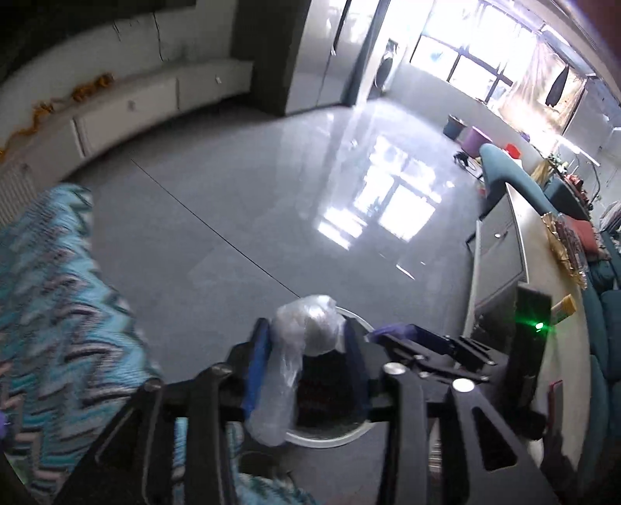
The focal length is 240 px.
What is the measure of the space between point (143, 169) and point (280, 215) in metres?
0.74

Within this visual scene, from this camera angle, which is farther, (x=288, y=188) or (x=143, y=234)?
(x=288, y=188)

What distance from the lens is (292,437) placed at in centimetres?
27.8

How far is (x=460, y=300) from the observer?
0.85m

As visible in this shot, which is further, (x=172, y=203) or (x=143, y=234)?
(x=172, y=203)

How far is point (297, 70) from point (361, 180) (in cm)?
84.9

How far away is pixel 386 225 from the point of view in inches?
39.05

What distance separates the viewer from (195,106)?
109.8cm

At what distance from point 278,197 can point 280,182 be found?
0.10 meters

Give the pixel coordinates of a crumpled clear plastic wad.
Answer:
(310,326)

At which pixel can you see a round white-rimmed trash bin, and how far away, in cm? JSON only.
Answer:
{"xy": [330, 441], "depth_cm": 28.6}

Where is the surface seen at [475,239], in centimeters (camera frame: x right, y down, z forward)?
(91.3, -11.7, 106.2)

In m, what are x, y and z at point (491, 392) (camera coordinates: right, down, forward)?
(0.130, 0.092, 0.111)

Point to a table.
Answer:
(543, 272)

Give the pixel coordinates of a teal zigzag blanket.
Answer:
(51,295)

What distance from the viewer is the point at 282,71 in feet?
3.79

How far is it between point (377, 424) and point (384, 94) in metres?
3.64

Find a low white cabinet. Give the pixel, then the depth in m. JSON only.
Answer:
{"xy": [128, 113], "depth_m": 0.766}

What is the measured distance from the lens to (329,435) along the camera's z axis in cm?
31.6

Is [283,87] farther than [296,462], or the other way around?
[283,87]

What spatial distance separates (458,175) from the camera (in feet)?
5.47

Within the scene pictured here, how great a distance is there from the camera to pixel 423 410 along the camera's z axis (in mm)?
61
